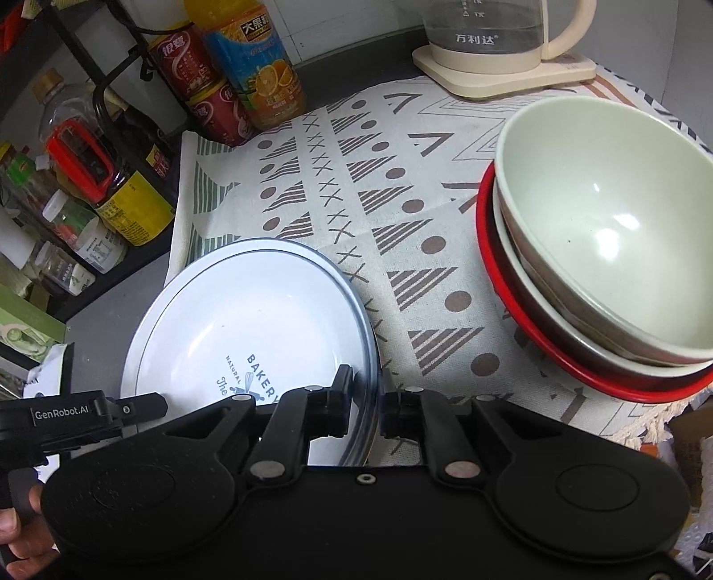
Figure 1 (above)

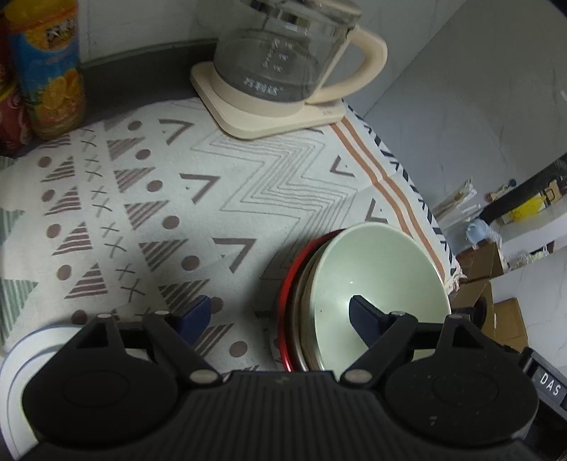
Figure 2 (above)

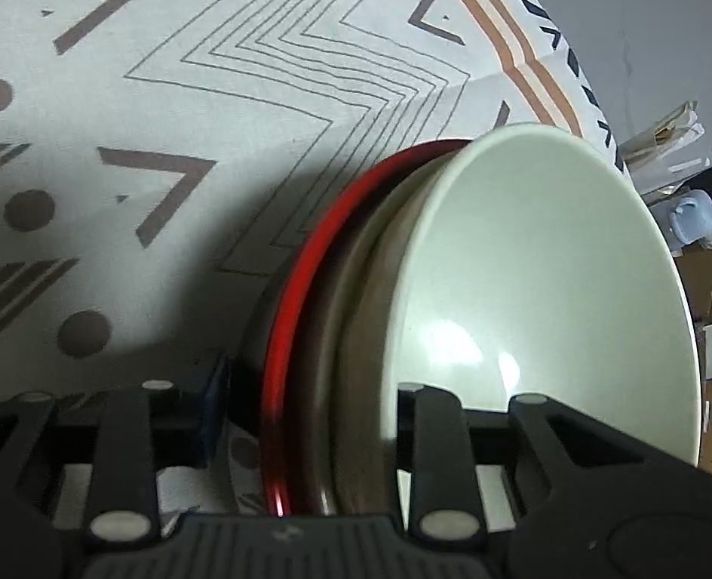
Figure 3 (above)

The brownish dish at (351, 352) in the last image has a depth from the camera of 11 centimetres.
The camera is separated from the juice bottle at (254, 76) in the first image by 31 centimetres.
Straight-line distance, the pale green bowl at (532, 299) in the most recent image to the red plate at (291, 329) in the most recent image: 11 centimetres.
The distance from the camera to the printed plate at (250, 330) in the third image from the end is 20 centimetres.
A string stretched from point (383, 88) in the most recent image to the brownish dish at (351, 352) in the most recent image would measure 18 centimetres.
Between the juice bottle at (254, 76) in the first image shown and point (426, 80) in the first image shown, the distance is 21 centimetres.
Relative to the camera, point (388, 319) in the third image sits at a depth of 11 centimetres.
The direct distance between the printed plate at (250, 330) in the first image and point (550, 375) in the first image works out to 19 centimetres.
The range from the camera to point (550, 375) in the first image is 17 centimetres.
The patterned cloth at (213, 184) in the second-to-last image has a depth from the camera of 28 centimetres.
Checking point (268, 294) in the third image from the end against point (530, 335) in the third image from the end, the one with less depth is point (530, 335) in the third image from the end.
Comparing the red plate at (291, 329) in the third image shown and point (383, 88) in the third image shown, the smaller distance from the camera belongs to the red plate at (291, 329) in the third image shown.
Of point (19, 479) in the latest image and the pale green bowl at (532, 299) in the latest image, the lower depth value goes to point (19, 479) in the latest image.
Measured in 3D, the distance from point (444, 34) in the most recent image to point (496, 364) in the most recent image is 20 centimetres.
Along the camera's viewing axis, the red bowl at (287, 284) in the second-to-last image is 18 centimetres out.
